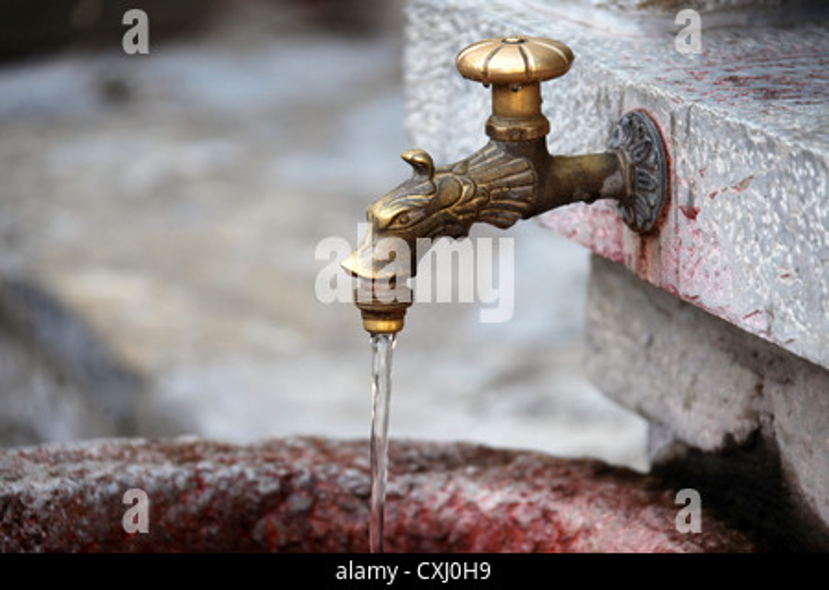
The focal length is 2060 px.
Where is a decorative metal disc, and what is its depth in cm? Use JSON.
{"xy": [643, 172], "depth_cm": 85.4}
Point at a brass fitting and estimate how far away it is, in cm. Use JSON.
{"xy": [505, 174], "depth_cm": 84.9}
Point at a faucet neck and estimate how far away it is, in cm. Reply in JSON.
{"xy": [516, 113], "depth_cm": 84.6}
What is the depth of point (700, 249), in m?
0.83
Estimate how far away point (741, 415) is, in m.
0.92
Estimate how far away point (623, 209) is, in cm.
88.2
